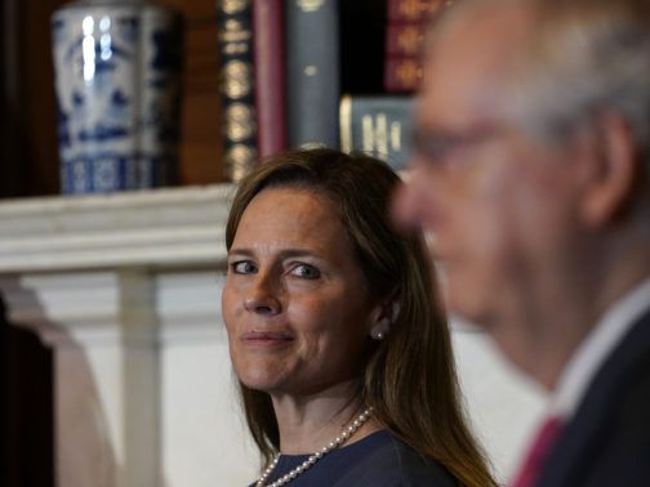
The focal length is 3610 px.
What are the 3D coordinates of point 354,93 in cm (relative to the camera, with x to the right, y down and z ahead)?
(4, -22, 533)

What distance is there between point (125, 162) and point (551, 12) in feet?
12.3

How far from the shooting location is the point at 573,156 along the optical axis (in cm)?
177

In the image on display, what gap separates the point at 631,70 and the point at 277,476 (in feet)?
7.99

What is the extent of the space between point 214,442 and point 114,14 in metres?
0.75

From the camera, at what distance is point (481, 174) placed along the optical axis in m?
1.81

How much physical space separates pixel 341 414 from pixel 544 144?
7.62 ft

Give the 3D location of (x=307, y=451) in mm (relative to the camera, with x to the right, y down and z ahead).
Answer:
(-20, 237, 4098)

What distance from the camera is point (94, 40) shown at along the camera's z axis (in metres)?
5.52

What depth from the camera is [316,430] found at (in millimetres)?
4083

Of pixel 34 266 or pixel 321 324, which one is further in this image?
pixel 34 266

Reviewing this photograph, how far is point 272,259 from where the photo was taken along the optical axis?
408 centimetres

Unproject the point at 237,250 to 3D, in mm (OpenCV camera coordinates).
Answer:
(-100, 8, 4162)

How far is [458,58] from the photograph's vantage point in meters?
1.86

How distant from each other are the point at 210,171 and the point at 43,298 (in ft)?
1.91

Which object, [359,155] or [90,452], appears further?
[90,452]

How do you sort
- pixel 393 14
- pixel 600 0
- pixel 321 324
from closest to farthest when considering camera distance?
pixel 600 0, pixel 321 324, pixel 393 14

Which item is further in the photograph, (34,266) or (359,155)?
(34,266)

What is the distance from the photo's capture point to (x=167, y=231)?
5.42 meters

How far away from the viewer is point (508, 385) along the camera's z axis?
5.28 m

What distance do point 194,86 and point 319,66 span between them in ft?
3.81

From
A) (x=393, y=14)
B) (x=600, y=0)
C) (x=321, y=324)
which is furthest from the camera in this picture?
(x=393, y=14)

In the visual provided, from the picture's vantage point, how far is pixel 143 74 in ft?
18.2
